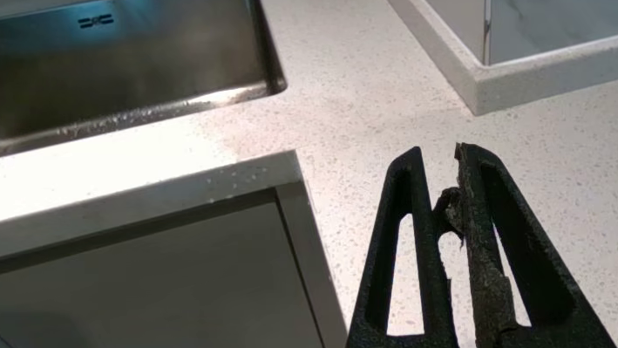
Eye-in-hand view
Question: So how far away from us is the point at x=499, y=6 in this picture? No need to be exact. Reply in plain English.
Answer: From the viewpoint of this photo, the point at x=499, y=6 is 47 centimetres away.

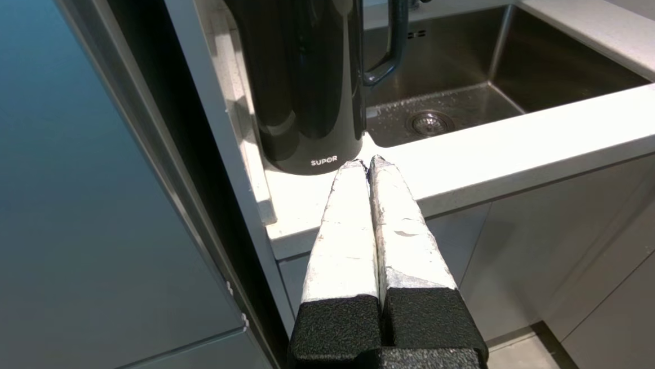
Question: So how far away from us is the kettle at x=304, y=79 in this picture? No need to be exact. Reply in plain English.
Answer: From the viewpoint of this photo, the kettle at x=304, y=79 is 38 centimetres away.

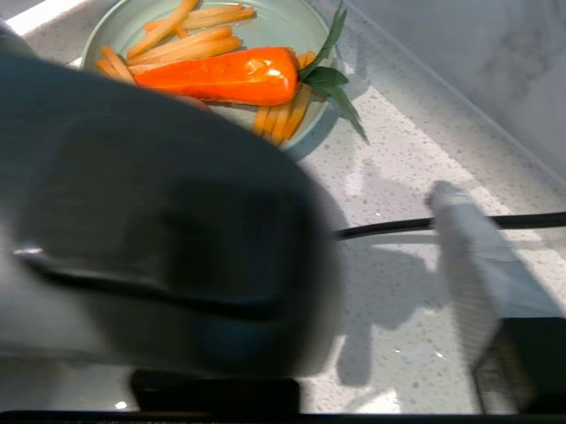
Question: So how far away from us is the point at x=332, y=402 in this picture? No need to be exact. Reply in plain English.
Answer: From the viewpoint of this photo, the point at x=332, y=402 is 25 centimetres away.

